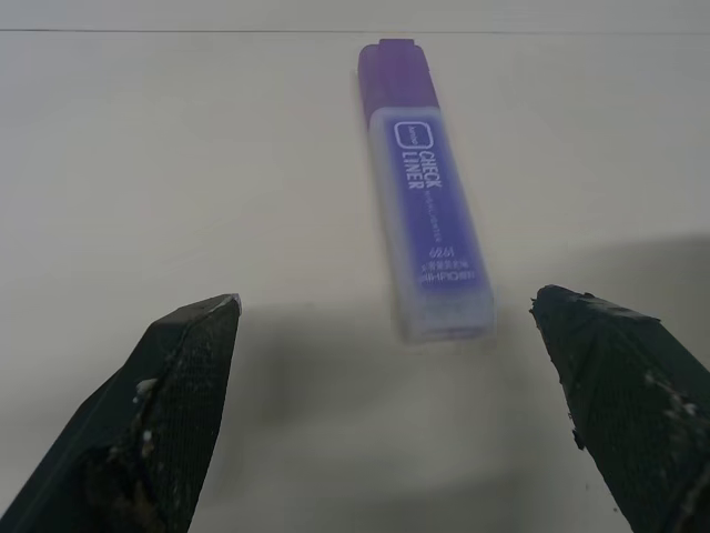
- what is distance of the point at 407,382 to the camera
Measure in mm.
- 115 millimetres.
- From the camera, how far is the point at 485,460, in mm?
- 103 millimetres.
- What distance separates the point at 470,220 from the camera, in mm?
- 130 millimetres.
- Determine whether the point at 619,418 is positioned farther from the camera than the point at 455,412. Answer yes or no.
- No.
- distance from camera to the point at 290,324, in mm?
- 120 millimetres.
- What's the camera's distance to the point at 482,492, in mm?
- 99 millimetres.
